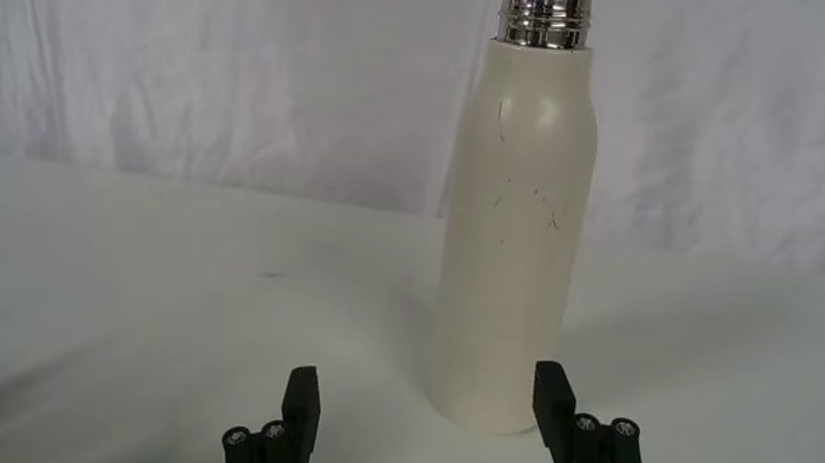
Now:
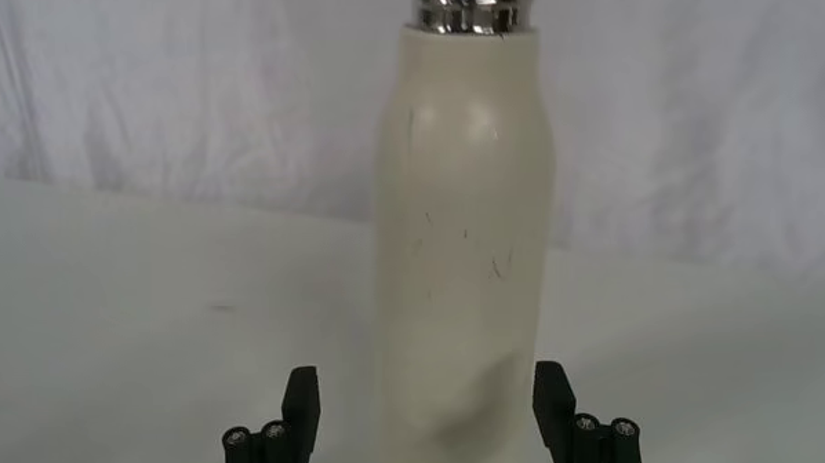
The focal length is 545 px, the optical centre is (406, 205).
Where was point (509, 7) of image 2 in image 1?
[574, 31]
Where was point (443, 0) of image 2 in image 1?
[526, 22]
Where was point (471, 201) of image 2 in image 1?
[538, 172]
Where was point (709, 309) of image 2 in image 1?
[687, 287]
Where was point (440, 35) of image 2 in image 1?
[522, 47]
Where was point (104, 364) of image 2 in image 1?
[173, 319]
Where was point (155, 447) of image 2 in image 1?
[236, 382]
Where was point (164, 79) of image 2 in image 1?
[196, 72]
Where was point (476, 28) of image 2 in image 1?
[549, 44]
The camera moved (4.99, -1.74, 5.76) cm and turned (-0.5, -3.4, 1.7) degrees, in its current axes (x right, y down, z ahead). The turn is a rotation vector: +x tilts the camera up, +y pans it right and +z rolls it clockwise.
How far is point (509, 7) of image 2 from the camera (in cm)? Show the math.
Same point in image 1: (574, 31)
Lens distortion: small
Corrected for the turn = (574, 31) rotated by (0.5, 3.4, -1.7) degrees = (605, 17)
Shift in x = 605 - 509 = 96 px
Pixels from centre = 605 - 406 = 199 px
Depth = (focal length * move right - pixels from centre * move ahead) / shift = (545 * 4.99 - 199 * 5.76) / 96 = (2719.55 - 1146.24) / 96 = 1573.31 / 96 = 16.4 cm
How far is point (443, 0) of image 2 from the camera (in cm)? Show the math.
Same point in image 1: (526, 22)
Lens distortion: small
Corrected for the turn = (526, 22) rotated by (0.5, 3.4, -1.7) degrees = (555, 10)
Shift in x = 555 - 443 = 112 px
Pixels from centre = 555 - 406 = 149 px
Depth = (focal length * move right - pixels from centre * move ahead) / shift = (545 * 4.99 - 149 * 5.76) / 112 = (2719.55 - 858.24) / 112 = 1861.31 / 112 = 16.6 cm
